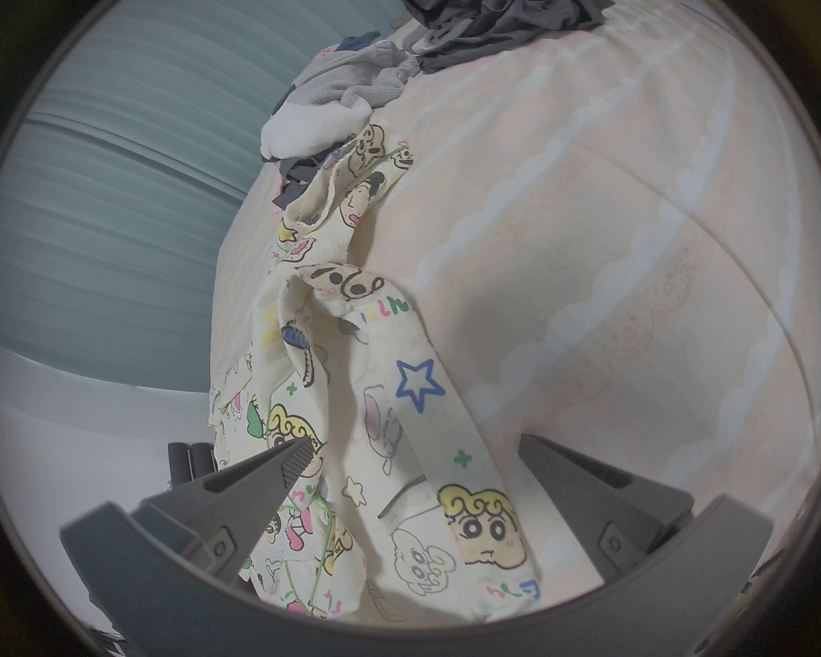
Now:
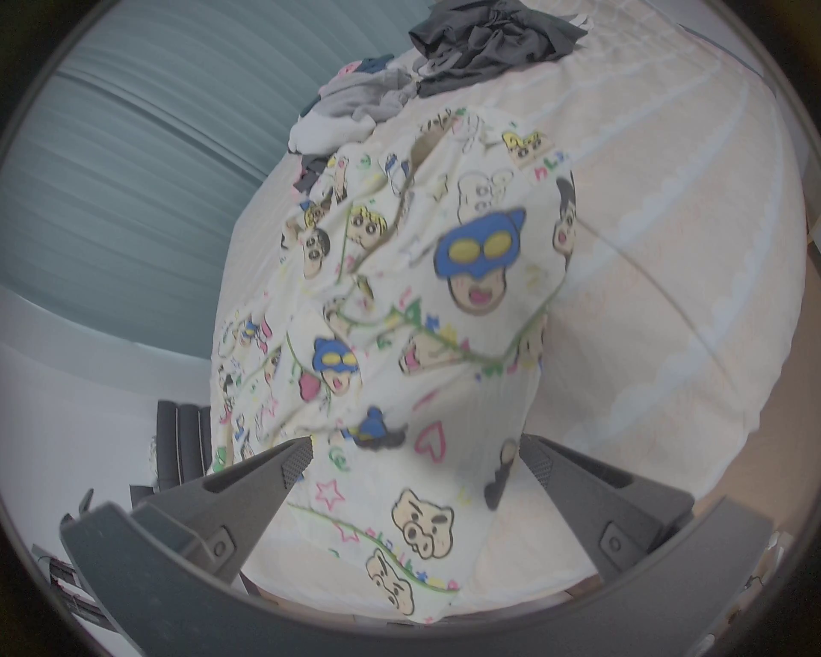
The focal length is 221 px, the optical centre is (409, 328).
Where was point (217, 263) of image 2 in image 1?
[207, 293]
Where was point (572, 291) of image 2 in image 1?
moved
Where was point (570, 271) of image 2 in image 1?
moved
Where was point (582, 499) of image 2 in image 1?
on the gripper
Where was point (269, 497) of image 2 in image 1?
on the gripper
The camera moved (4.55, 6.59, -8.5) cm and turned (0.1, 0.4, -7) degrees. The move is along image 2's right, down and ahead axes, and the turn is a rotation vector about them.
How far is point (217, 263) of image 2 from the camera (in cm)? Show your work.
Same point in image 1: (207, 293)
Lens distortion: too large to triangulate
Estimated depth ≈ 120.7 cm
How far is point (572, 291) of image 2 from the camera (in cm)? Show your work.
Same point in image 1: it moved, so can't triangulate
Estimated depth ≈ 10.5 cm
